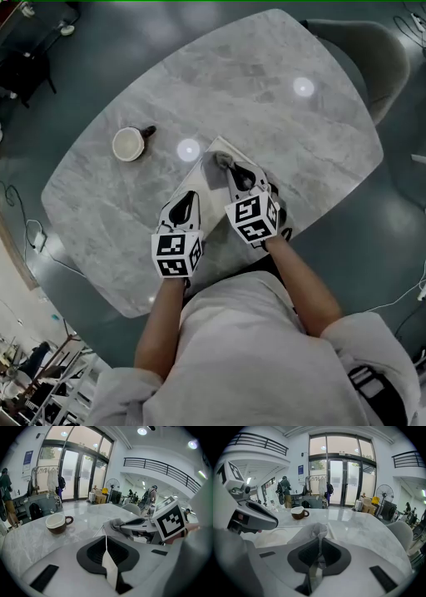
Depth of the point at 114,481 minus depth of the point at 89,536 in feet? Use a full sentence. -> The extra depth of the point at 114,481 over the point at 89,536 is 7.0 feet.
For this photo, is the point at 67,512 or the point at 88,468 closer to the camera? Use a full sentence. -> In the comparison between the point at 67,512 and the point at 88,468, the closer to the camera is the point at 67,512.
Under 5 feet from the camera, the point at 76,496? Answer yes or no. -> no
